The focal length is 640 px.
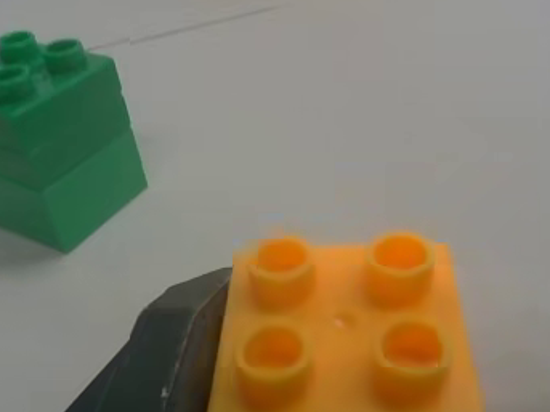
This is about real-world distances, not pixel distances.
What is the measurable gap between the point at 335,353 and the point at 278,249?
0.018 metres

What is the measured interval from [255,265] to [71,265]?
7.9cm

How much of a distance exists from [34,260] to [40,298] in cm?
1.5

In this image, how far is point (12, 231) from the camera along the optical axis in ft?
0.533

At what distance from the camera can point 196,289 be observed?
0.284 feet

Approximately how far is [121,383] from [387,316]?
3.3 cm

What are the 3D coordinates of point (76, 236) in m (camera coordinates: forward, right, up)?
(0.156, -0.047, -0.007)

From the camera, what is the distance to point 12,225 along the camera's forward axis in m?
0.161

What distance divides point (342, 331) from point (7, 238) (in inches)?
4.40

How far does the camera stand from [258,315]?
3.25 inches

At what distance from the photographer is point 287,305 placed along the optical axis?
0.082 metres

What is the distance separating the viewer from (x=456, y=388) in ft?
0.228

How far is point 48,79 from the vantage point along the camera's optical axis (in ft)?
0.479

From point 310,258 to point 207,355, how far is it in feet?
0.059

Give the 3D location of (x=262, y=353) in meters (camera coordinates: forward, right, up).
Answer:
(0.075, -0.001, -0.018)

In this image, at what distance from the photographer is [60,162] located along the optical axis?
0.147 metres

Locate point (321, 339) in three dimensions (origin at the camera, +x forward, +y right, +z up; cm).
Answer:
(7.7, 0.6, -1.6)

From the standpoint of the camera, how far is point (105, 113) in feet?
0.505
